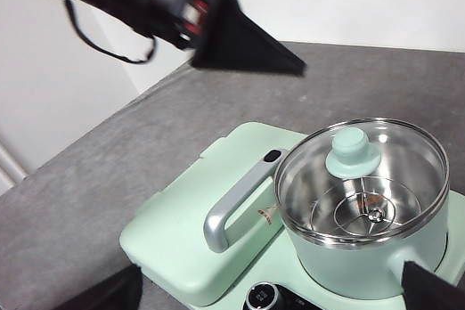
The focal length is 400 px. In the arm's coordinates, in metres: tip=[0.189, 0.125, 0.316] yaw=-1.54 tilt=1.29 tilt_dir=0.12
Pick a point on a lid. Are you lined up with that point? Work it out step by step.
Lid: at (366, 180)
Going straight down, the gripper lands: below the image
Offset right in the image ~ 0.044 m
Offset up in the image ~ 0.209 m
Image right, in the arm's axes = (cos(yaw), sin(yaw)) = (cos(-1.54), sin(-1.54)) = (0.031, -1.000)
Image up, in the arm's axes = (-sin(yaw), cos(yaw)) = (1.000, 0.031)
Move = offset right * image right + offset up * image up = 0.044 * (0.031, -1.000) + 0.209 * (1.000, 0.031) = (0.210, -0.038) m
Goal = tip + move = (0.189, 0.125) + (0.210, -0.038) = (0.399, 0.087) m
Length of the move = sqrt(0.210**2 + (-0.038)**2) = 0.213 m
Lined up (within 0.02 m)? 0.213 >= 0.02, so no
